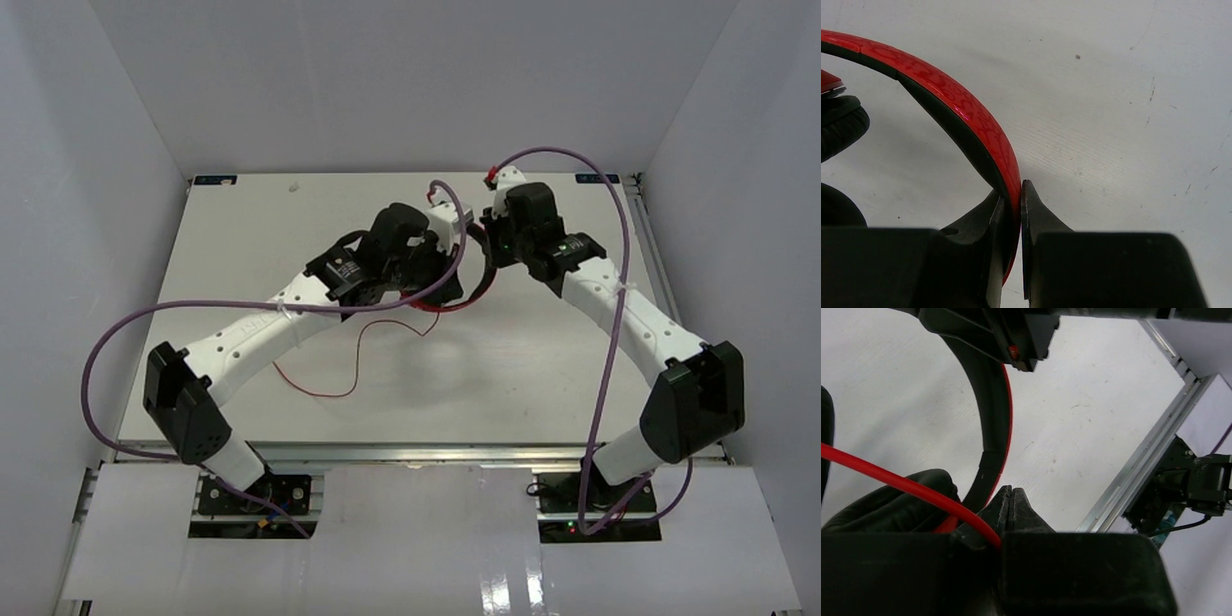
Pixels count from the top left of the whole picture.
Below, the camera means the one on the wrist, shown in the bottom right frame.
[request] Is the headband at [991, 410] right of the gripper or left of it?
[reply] Left
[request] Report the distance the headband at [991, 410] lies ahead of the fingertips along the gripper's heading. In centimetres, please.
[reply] About 6.9 centimetres
